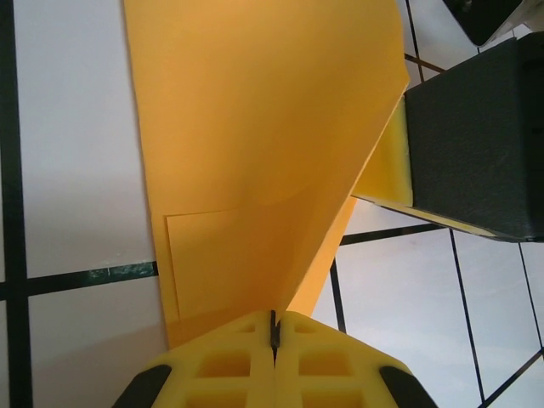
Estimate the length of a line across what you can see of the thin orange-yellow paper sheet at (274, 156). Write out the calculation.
Physical size ≈ 7.3 cm
Endpoints: (145, 173), (375, 144)
Size in pixels = √((375 − 145)² + (173 − 144)²) = 232 px
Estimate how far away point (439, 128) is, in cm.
10.1
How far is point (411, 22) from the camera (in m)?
0.207
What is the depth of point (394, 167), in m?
0.105
